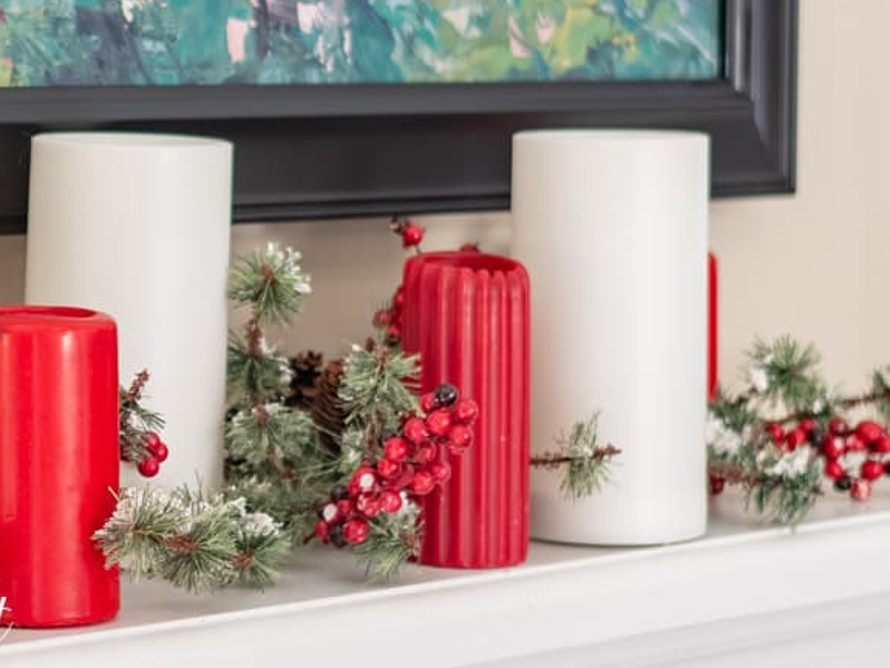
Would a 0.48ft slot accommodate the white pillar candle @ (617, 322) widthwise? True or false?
True.

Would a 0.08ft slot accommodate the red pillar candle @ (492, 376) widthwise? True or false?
False.

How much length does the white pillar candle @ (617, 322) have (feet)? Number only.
0.7

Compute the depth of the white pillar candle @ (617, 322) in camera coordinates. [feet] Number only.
4.2

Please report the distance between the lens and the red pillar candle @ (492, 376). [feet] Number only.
4.1

